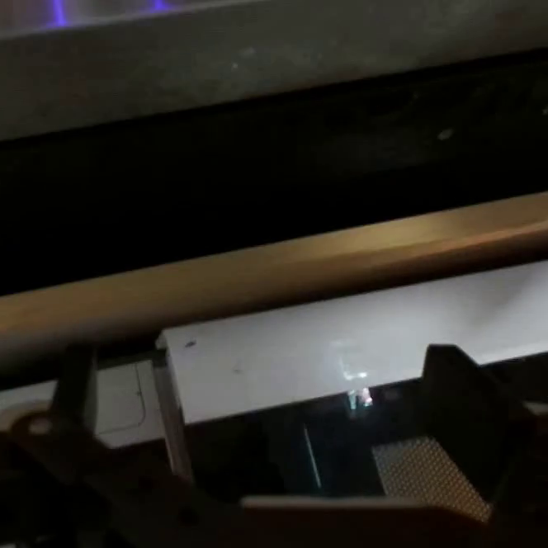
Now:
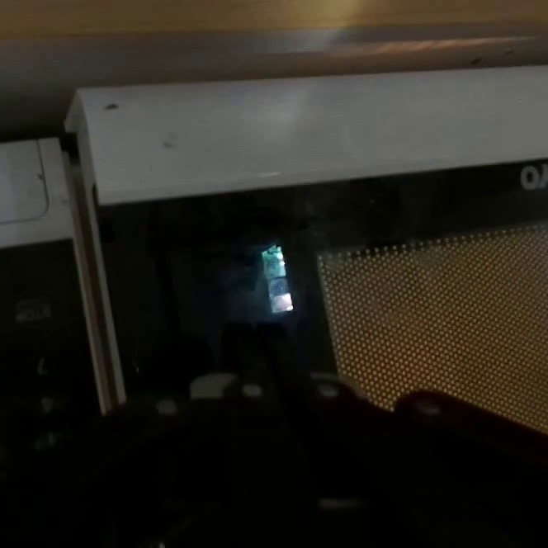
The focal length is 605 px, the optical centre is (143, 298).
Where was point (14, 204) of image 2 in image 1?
[120, 415]
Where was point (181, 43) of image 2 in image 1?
[233, 290]
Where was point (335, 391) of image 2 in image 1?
on the gripper
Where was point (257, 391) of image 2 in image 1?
on the gripper
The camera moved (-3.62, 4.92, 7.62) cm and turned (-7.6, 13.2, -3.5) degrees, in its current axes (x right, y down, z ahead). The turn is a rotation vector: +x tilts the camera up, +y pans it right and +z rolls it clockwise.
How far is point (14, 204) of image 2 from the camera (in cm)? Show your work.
Match in image 1: (120, 415)
Lens distortion: small
With the camera's turn undone = (120, 415) rotated by (7.6, -13.2, 3.5) degrees = (-27, 330)
Shift in y = 330 - 204 = 126 px
Pixels from centre = 330 - 298 = 32 px
Depth = (focal length × move down - pixels from centre × move ahead) / shift = (605 × 4.92 - 32 × 7.62) / 126 = (2976.6 - 243.84) / 126 = 2732.76 / 126 = 21.7 cm
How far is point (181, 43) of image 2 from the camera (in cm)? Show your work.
Match in image 1: (233, 290)
Lens distortion: small
With the camera's turn undone = (233, 290) rotated by (7.6, -13.2, 3.5) degrees = (96, 210)
Shift in y = 210 - 43 = 167 px
Pixels from centre = 210 - 298 = -88 px
Depth = (focal length × move down - pixels from centre × move ahead) / shift = (605 × 4.92 - (-88) × 7.62) / 167 = (2976.6 - (-670.56)) / 167 = 3647.16 / 167 = 21.8 cm
